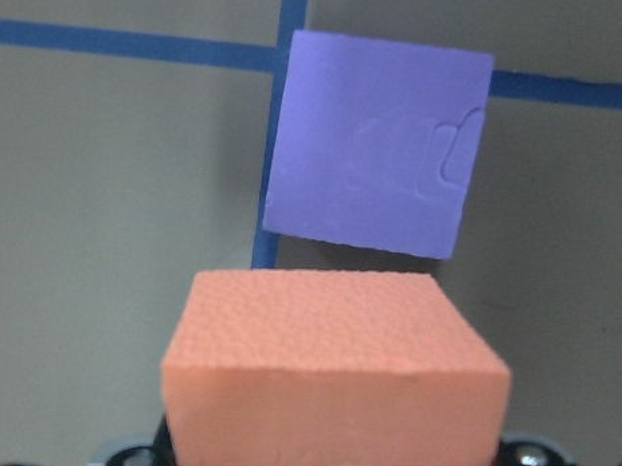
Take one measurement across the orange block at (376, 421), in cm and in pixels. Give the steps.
Actual size ≈ 5.6 cm
Opposite edges: (168, 421), (501, 421)
Size in pixels = 501 - 168 = 333 px
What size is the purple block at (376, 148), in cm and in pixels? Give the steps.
Actual size ≈ 5.7 cm
Opposite edges: (360, 247), (394, 41)
Size in pixels = sqrt((394 - 360)^2 + (247 - 41)^2) = 209 px
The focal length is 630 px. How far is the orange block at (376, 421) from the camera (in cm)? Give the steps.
Depth = focal length * actual size / size in pixels = 630 * 5.6 / 333 = 10.6 cm
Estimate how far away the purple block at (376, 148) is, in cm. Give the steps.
Depth = focal length * actual size / size in pixels = 630 * 5.7 / 209 = 17.2 cm
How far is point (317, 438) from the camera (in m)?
0.104
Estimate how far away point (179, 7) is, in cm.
23.2
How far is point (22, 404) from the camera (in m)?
0.272
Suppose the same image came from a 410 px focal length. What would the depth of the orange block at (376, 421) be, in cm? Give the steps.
Depth = focal length * actual size / size in pixels = 410 * 5.6 / 333 = 6.9 cm
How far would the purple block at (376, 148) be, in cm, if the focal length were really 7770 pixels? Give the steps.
Depth = focal length * actual size / size in pixels = 7770 * 5.7 / 209 = 211.9 cm
